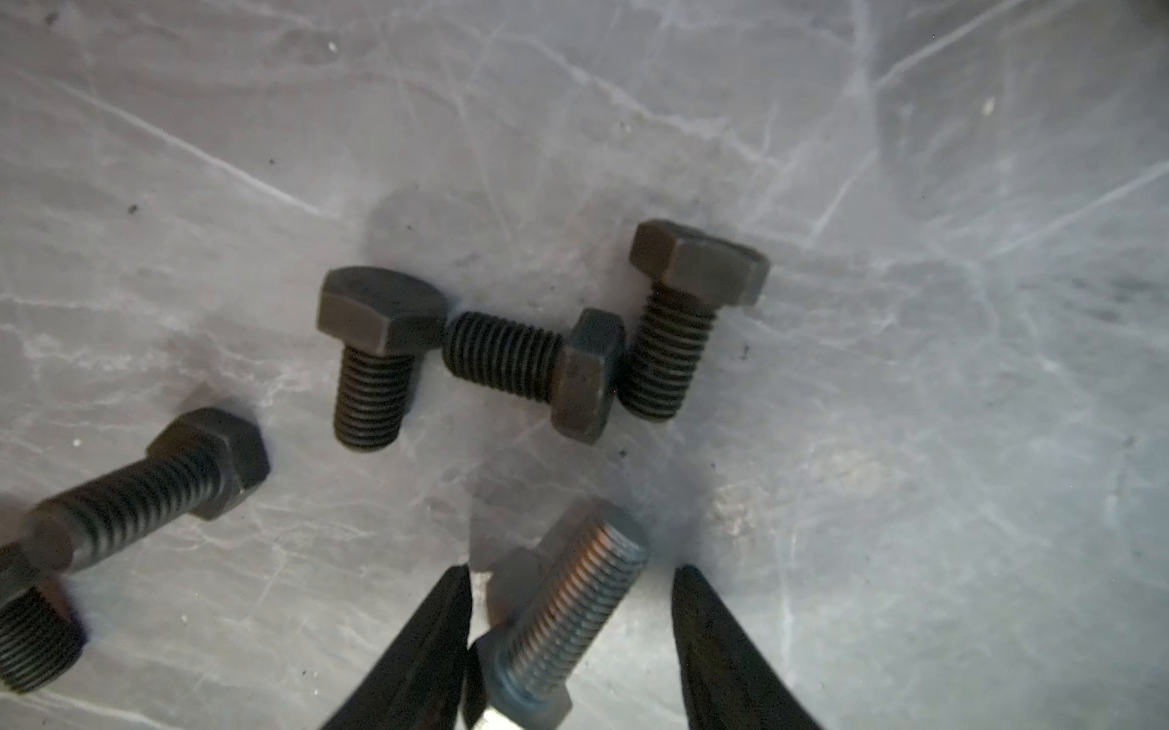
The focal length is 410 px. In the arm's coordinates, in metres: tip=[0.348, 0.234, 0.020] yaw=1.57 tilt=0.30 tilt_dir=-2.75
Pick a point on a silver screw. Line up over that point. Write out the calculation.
Silver screw: at (570, 613)
Where the gripper would land: (567, 588)
Gap right in the image ≈ 0.002 m
Gap up in the image ≈ 0.001 m
Image right, in the arm's axes = (cos(yaw), sin(yaw)) = (cos(1.57), sin(1.57)) = (0.001, 1.000)
Image up, in the arm's axes = (-sin(yaw), cos(yaw)) = (-1.000, 0.001)
Move = gap right × image right + gap up × image up = 0.002 × (0.001, 1.000) + 0.001 × (-1.000, 0.001) = (-0.001, 0.002) m
New position = tip + move = (0.348, 0.234) + (-0.001, 0.002) = (0.347, 0.236) m
Distance to move = √((-0.001)² + 0.002²) = 0.002 m
Lined up to begin with (within 0.02 m)? 0.002 < 0.02, so yes
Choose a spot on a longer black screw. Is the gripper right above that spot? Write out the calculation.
Longer black screw: at (151, 487)
Where the gripper would land: (567, 588)
Gap right in the image ≈ -0.081 m
Gap up in the image ≈ 0.028 m
Image right, in the arm's axes = (cos(yaw), sin(yaw)) = (cos(1.57), sin(1.57)) = (0.001, 1.000)
Image up, in the arm's axes = (-sin(yaw), cos(yaw)) = (-1.000, 0.001)
Move = gap right × image right + gap up × image up = -0.081 × (0.001, 1.000) + 0.028 × (-1.000, 0.001) = (-0.028, -0.081) m
New position = tip + move = (0.348, 0.234) + (-0.028, -0.081) = (0.320, 0.153) m
Distance to move = √((-0.028)² + (-0.081)²) = 0.086 m
Lined up (within 0.02 m)? 0.086 ≥ 0.02, so no
